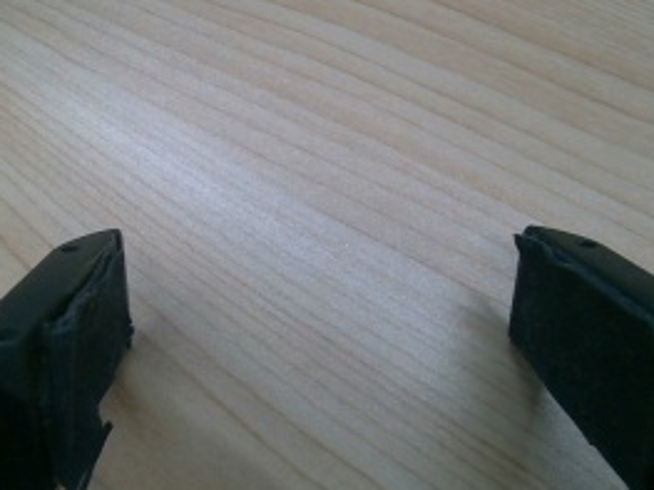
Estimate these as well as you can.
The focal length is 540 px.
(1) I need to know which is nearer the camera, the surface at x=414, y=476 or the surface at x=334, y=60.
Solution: Out of the surface at x=414, y=476 and the surface at x=334, y=60, closest to the camera is the surface at x=414, y=476.
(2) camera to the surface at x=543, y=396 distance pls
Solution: The range from the camera to the surface at x=543, y=396 is 10.8 centimeters.
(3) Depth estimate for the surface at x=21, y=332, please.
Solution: The camera sees the surface at x=21, y=332 at a depth of 5.8 centimeters.
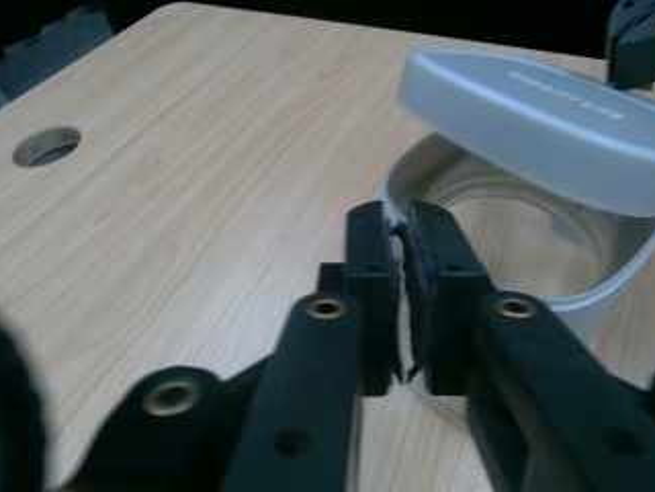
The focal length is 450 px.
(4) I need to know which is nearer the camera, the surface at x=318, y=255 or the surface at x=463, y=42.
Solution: Out of the surface at x=318, y=255 and the surface at x=463, y=42, closest to the camera is the surface at x=318, y=255.
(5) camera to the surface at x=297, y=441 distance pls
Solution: The range from the camera to the surface at x=297, y=441 is 5.4 centimeters.
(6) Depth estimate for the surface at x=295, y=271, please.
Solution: The camera sees the surface at x=295, y=271 at a depth of 25.2 centimeters.
